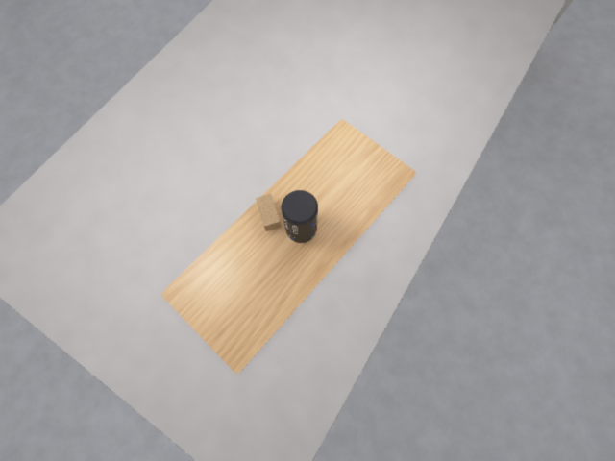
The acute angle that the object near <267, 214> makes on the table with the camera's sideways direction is 72°.
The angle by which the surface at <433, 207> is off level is 0°.
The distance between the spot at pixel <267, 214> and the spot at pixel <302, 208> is 12 cm.
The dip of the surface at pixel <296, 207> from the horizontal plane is 0°.
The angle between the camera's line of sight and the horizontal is 71°.
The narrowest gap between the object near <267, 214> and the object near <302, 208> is 1 cm.
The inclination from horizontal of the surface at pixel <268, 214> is 0°.
